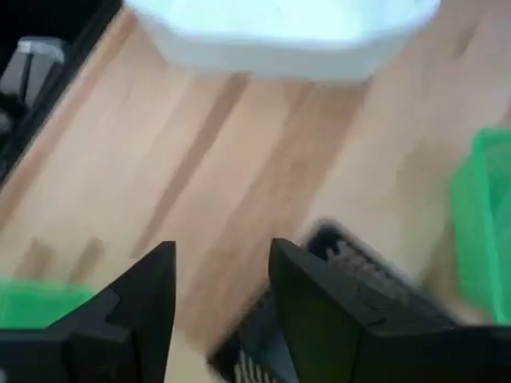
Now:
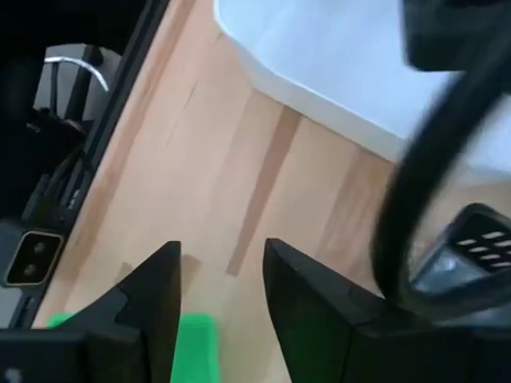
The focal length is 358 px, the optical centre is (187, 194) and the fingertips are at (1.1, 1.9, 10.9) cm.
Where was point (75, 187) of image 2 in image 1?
[2, 162]
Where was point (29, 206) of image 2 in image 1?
out of view
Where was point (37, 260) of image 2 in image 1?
out of view
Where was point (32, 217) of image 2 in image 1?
out of view
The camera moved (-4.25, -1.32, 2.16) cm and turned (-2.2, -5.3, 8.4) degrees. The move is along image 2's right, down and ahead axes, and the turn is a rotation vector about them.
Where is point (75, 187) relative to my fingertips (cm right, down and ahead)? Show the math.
In image 1: (2, 162)
Lens distortion: small
Corrected for the turn = (2, 162) rotated by (2.2, 5.3, -8.4) degrees = (38, 174)
Parallax in x = 38 − 75 = -37 px
Pixels from centre = 38 − 187 = -149 px
Depth = (focal length × move right − pixels from centre × move ahead) / parallax = (358 × (-4.25) − (-149) × 2.16) / (-37) = (-1521.5 − (-321.84)) / (-37) = -1199.66 / (-37) = 32.4 cm
Right of the camera = (x − centre x) × depth / focal length = (75 − 187) × 32.4 / 358 = -10.1 cm
Down from the camera = (y − centre y) × depth / focal length = (187 − 194) × 32.4 / 358 = -0.6 cm
From the fingertips = (right, down, depth) − fingertips = (-10.1, -0.6, 32.4) − (1.1, 1.9, 10.9) = (-11.2, -2.5, 21.5) cm
If I closed now, would that point be between the fingertips? no
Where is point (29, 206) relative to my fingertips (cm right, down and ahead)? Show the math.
In image 1: out of view, so can't triangulate
Depth by eye ≈ 28.9 cm
Right of the camera = (x − centre x) × depth / focal length = (29 − 187) × 28.9 / 358 = -12.8 cm
Down from the camera = (y − centre y) × depth / focal length = (206 − 194) × 28.9 / 358 = 1.0 cm
From the fingertips = (right, down, depth) − fingertips = (-12.8, 1.0, 28.9) − (1.1, 1.9, 10.9) = (-13.9, -0.9, 18.0) cm
If I closed now, would that point be between the fingertips? no
